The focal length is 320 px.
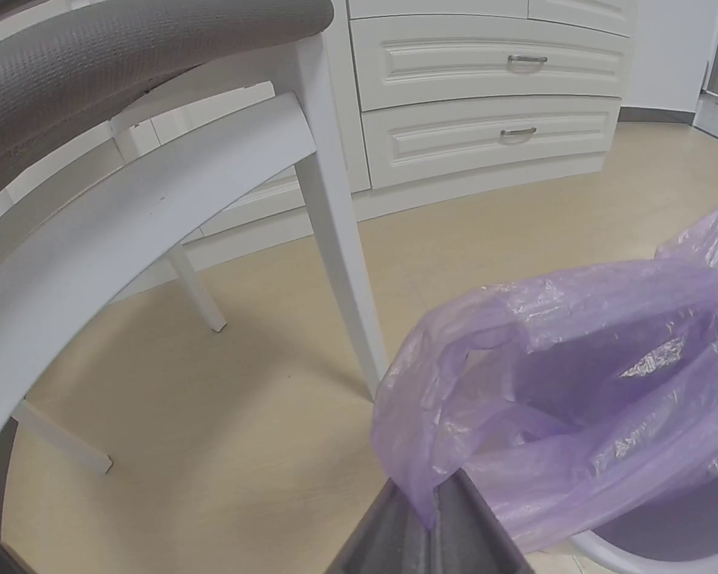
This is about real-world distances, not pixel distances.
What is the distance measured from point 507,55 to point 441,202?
0.398 meters

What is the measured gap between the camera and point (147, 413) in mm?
490

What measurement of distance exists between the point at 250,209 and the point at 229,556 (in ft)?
2.077

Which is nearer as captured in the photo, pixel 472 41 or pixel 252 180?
pixel 252 180

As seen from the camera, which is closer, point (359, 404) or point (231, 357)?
point (359, 404)

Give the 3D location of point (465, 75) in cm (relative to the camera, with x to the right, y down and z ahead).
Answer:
(20.8, -46.0, 57.8)

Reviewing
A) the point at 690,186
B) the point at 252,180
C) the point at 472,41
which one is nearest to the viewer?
the point at 252,180

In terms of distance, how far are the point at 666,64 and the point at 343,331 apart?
2.226 meters

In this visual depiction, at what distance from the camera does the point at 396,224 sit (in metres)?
0.757

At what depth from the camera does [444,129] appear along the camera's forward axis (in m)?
0.661

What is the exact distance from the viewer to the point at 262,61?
16.1 centimetres

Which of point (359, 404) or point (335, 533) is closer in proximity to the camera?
point (335, 533)

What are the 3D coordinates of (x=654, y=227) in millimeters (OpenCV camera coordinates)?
(749, -169, 581)

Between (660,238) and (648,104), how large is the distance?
1.440 metres

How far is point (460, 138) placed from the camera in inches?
26.82

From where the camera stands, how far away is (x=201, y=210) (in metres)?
0.140

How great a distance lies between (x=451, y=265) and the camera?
0.613m

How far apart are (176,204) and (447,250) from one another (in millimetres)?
585

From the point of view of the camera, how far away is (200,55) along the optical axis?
0.318 ft

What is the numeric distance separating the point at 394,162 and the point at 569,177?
22.93 inches

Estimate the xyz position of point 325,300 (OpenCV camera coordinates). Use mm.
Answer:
(-64, 24, 609)

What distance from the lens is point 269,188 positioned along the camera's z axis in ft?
2.228

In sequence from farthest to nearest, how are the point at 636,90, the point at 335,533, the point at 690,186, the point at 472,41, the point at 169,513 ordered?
the point at 636,90 > the point at 690,186 > the point at 472,41 > the point at 169,513 > the point at 335,533
